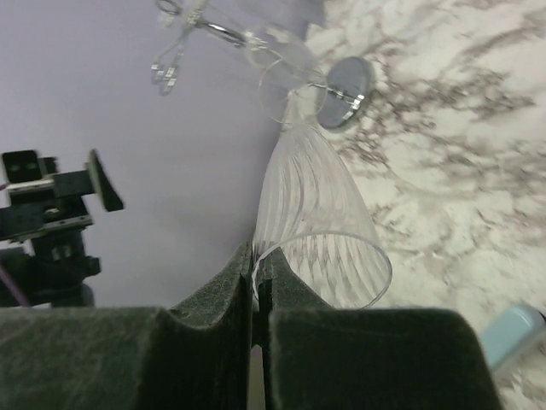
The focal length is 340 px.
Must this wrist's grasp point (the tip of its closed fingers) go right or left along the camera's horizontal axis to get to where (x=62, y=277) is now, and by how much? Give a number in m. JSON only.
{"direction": "left", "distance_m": 0.262}

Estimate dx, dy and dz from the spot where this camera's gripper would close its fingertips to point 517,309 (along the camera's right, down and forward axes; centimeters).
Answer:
(23.3, 7.8, 16.0)

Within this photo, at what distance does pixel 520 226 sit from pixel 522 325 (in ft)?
0.37

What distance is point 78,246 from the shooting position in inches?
16.47

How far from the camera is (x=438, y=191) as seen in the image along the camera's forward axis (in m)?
0.45

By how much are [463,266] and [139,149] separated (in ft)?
2.12

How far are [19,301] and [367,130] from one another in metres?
0.57

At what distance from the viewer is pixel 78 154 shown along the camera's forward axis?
67.3 centimetres

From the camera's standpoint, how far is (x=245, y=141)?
84.6 cm

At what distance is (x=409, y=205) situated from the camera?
1.603 ft

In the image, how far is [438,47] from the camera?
0.50m

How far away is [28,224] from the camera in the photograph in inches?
13.94

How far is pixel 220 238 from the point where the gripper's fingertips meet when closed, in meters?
0.73

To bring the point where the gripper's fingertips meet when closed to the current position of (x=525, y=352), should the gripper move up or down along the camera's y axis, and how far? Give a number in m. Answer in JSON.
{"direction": "down", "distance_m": 0.131}

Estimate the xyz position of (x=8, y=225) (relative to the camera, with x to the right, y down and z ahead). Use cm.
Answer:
(-27.5, 2.0, 34.3)

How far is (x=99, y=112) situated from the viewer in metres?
0.68

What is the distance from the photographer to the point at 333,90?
631 millimetres

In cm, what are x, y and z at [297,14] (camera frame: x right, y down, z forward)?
(5.8, -49.2, 85.3)

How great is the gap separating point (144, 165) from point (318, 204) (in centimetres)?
67.6

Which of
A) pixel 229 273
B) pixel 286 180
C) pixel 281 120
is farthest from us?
pixel 281 120

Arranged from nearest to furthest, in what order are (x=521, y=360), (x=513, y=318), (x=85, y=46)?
(x=513, y=318), (x=521, y=360), (x=85, y=46)

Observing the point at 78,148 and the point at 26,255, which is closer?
the point at 26,255

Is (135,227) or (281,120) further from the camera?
(281,120)

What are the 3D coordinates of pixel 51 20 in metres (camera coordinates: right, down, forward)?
(-0.412, -0.342, 0.613)

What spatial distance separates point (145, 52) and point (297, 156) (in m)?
0.67

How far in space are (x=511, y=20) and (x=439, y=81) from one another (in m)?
0.10

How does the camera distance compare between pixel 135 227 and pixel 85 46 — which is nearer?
pixel 85 46
